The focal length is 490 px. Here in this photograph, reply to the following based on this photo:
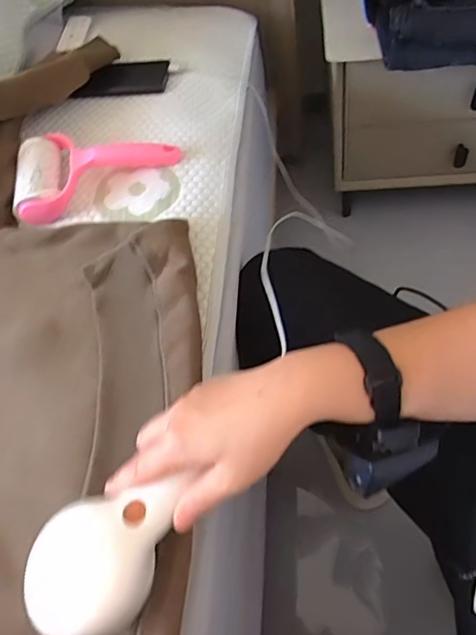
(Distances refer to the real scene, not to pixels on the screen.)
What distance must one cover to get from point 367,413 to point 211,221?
304 millimetres

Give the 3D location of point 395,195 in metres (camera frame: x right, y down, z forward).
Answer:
(0.358, -0.282, 1.068)

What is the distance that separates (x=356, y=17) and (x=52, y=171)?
48.7 cm

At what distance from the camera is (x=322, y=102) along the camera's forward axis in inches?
46.79

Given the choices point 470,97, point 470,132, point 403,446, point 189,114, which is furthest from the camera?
point 470,132

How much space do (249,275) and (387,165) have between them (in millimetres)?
508

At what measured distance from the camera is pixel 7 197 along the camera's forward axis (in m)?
0.591

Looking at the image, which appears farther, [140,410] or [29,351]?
[29,351]

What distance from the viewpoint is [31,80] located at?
0.607 metres

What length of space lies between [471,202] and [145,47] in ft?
2.568

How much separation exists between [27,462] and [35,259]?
0.688 feet

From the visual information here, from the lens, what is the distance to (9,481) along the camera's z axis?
46.1 cm

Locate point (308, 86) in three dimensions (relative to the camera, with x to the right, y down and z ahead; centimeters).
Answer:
(17.5, -58.5, 114.5)

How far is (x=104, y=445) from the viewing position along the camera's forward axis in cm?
45.4

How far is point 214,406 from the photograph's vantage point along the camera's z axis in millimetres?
354

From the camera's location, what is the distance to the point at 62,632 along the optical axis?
0.361m

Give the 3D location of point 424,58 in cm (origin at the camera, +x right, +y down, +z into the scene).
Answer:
(25.8, -36.1, 61.6)

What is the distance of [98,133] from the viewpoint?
0.649m

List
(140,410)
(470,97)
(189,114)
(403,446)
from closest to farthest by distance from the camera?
(403,446)
(140,410)
(189,114)
(470,97)

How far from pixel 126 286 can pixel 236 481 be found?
24.1 cm

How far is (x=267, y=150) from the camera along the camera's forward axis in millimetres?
710

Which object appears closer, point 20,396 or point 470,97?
point 20,396

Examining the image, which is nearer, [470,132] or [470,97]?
[470,97]
